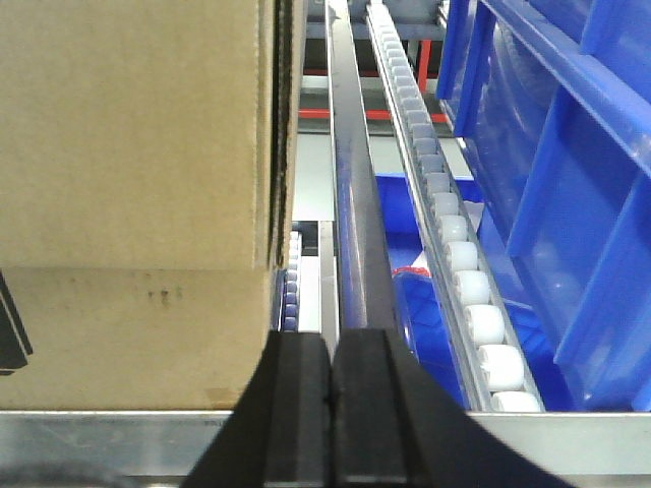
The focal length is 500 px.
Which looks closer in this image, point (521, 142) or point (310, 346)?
point (310, 346)

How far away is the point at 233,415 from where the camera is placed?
0.082m

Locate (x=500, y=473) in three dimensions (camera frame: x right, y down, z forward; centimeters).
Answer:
(2.2, 3.1, 6.4)

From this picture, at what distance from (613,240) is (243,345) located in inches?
7.55

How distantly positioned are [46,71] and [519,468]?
15.6cm

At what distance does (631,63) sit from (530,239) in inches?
6.06

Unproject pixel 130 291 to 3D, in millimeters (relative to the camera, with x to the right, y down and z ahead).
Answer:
(-83, 28, 217)

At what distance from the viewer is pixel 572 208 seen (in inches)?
12.70

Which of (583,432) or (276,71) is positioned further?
(583,432)

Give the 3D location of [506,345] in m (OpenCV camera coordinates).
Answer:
(0.124, 0.081, 0.346)

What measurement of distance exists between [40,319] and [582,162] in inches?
11.83

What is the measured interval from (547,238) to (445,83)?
0.359 meters

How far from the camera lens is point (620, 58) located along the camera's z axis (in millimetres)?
258

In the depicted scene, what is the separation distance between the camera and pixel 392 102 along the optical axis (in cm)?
65.6

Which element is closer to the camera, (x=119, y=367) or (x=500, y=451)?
(x=500, y=451)

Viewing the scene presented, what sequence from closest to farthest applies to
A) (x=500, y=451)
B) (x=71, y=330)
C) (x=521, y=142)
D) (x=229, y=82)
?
(x=500, y=451) → (x=229, y=82) → (x=71, y=330) → (x=521, y=142)

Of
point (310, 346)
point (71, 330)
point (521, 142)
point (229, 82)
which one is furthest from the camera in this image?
point (521, 142)

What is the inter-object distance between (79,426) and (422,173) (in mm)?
381

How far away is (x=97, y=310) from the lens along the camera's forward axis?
22.4cm

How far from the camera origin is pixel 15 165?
165mm

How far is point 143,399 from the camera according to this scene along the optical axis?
10.35 inches

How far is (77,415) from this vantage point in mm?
258

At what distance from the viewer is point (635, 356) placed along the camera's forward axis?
25.9cm
